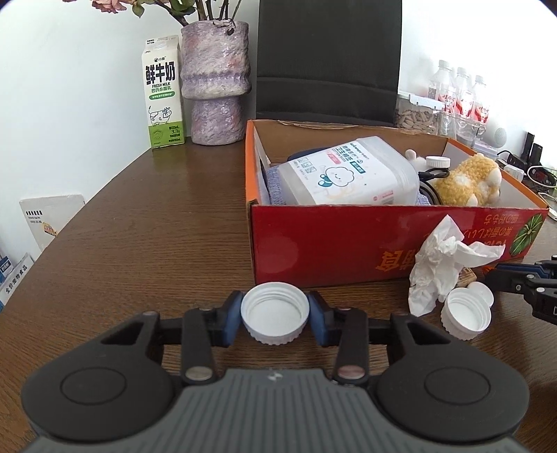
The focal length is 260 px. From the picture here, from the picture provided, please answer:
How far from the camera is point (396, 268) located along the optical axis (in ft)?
0.588

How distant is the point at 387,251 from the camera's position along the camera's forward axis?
16.6 centimetres

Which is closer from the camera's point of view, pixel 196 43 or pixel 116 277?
pixel 116 277

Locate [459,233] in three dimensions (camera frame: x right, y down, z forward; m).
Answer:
(0.127, 0.000, 0.147)

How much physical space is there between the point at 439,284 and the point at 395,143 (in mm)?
268

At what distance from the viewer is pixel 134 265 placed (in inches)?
7.95

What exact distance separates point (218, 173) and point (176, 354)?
0.887ft

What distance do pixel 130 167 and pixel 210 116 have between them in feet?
0.565

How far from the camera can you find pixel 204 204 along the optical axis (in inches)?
11.12

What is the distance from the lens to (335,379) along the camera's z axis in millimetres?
57

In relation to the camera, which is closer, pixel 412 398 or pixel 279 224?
pixel 412 398

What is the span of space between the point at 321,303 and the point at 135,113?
0.632 meters

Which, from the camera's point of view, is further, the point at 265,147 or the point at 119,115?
the point at 119,115

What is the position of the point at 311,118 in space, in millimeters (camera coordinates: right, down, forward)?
(64, -206, 432)

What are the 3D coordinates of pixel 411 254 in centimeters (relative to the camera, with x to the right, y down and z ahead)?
(9.8, 1.5, 17.0)

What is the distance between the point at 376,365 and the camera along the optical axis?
131 millimetres

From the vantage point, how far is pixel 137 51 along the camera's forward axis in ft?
1.407

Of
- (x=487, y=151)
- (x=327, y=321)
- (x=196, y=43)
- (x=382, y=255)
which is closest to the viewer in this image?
(x=327, y=321)

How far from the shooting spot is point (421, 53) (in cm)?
42.0

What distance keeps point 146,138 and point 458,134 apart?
711mm

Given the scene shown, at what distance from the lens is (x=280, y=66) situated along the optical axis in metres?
0.380

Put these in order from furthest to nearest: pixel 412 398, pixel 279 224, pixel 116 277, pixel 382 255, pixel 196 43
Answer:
pixel 196 43, pixel 116 277, pixel 382 255, pixel 279 224, pixel 412 398

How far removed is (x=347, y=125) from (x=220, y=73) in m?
0.234
